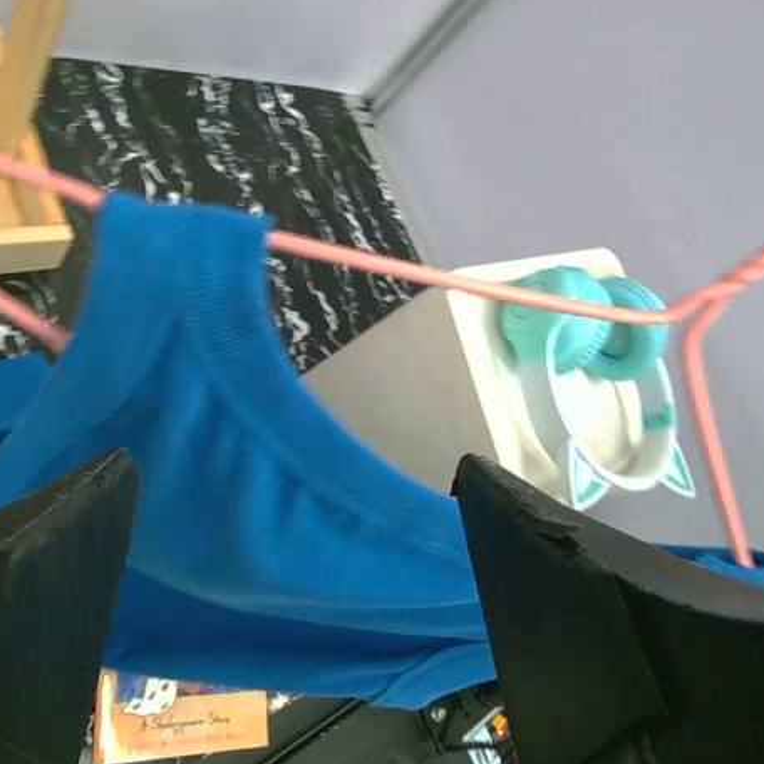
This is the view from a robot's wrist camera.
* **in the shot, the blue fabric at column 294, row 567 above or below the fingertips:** below
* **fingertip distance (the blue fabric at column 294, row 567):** 8.5 cm
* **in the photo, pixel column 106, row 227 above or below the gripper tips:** above
